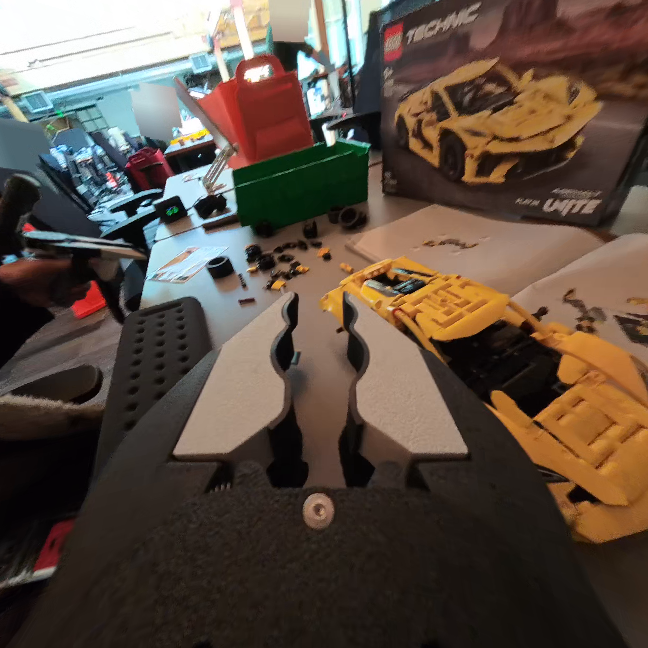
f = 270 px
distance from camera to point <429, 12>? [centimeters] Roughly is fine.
39 cm
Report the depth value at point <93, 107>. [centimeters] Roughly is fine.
473 cm
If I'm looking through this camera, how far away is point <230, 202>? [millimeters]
847 mm
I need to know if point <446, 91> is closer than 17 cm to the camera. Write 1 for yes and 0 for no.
0
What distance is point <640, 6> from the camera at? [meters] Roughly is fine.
0.25 m
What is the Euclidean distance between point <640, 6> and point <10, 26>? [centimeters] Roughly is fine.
718 cm
